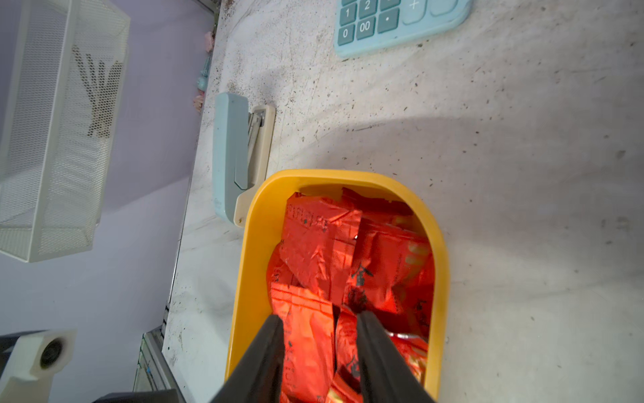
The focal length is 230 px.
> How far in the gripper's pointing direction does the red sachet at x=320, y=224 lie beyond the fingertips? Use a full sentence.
The approach depth from the fingertips to the red sachet at x=320, y=224 is about 0.061 m.
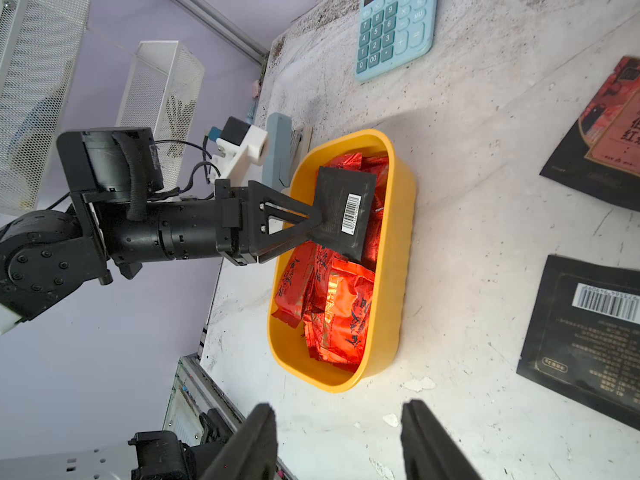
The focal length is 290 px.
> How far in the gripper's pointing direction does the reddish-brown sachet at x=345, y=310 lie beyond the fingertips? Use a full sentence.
The approach depth from the fingertips to the reddish-brown sachet at x=345, y=310 is about 0.171 m.
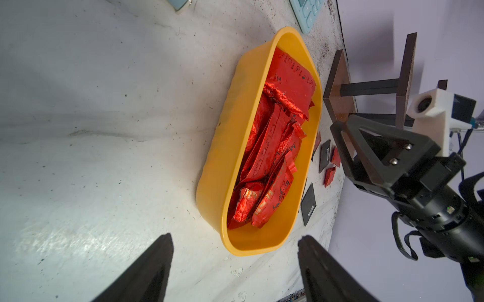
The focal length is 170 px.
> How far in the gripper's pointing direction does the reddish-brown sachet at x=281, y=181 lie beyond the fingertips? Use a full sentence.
The approach depth from the fingertips to the reddish-brown sachet at x=281, y=181 is about 0.136 m.
